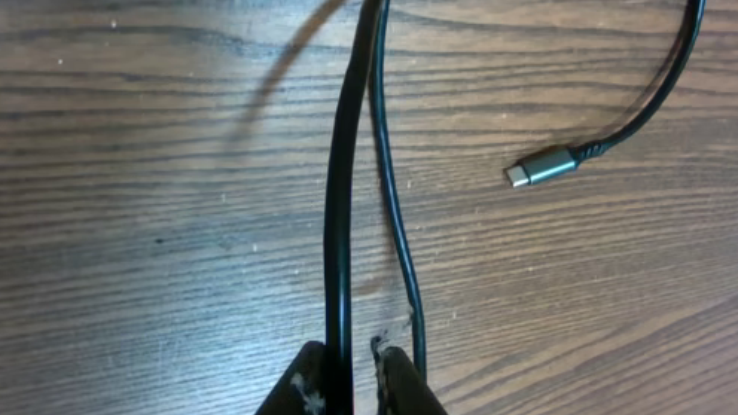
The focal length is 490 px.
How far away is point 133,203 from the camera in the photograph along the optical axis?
6.38 inches

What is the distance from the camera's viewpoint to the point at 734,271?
11.12 inches

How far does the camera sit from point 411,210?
19.9 cm

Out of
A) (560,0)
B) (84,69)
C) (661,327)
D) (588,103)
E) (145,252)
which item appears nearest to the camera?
(84,69)

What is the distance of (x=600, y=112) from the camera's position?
0.704ft

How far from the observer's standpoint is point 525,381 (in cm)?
25.4

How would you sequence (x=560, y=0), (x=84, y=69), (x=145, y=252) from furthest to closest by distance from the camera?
(x=560, y=0), (x=145, y=252), (x=84, y=69)

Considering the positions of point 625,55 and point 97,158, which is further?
point 625,55

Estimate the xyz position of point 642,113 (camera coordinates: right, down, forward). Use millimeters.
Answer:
(124, -43, 220)

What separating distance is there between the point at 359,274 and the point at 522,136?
90mm

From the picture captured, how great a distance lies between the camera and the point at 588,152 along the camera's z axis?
0.22 m

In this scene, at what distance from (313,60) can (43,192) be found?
0.10m

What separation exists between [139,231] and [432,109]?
0.12 m

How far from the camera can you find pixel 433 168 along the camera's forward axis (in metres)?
0.20

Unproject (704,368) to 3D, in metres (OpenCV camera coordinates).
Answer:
(0.208, 0.100, 0.303)

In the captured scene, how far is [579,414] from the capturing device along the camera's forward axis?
0.28 meters

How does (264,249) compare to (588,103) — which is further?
(588,103)

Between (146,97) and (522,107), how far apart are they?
0.471 feet

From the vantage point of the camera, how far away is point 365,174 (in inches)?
7.37

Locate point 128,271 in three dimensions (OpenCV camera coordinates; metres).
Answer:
(-0.085, 0.023, 0.169)

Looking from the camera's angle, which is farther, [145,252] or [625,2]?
[625,2]

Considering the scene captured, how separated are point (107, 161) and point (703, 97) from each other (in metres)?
0.26
